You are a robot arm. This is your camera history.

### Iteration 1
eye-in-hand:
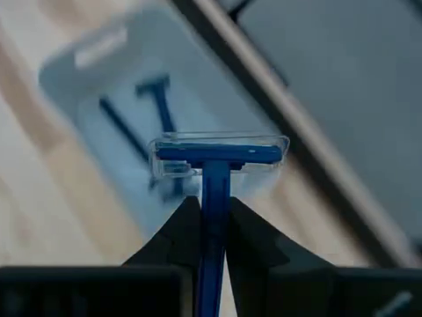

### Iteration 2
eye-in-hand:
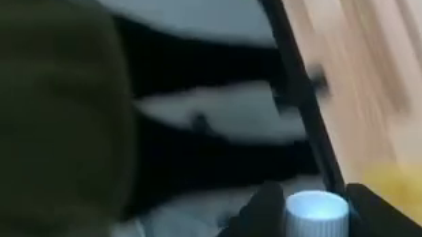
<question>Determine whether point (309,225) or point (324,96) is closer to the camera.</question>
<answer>point (309,225)</answer>
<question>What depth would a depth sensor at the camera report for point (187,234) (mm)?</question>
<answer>1473</answer>
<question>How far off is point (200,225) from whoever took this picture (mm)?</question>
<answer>1421</answer>
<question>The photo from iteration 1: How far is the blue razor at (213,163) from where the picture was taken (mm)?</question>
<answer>95</answer>
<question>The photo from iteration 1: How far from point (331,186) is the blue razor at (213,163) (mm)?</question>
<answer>279</answer>
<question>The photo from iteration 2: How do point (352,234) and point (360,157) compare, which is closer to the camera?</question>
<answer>point (352,234)</answer>
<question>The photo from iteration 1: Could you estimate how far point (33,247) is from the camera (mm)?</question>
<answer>273</answer>
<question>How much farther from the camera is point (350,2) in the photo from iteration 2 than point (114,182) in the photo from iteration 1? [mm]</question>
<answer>65</answer>
